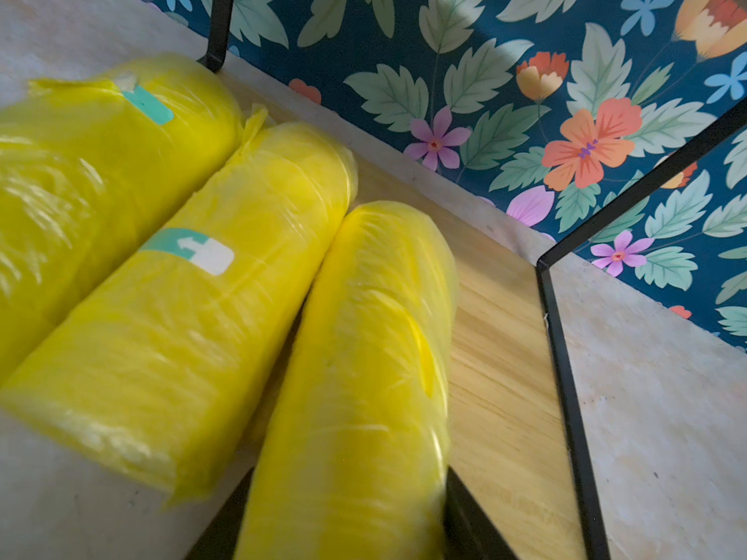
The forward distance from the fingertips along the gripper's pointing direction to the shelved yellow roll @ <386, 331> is 2 centimeters.
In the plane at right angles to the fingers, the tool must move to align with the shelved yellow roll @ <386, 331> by 1 centimeter right and 4 centimeters up.
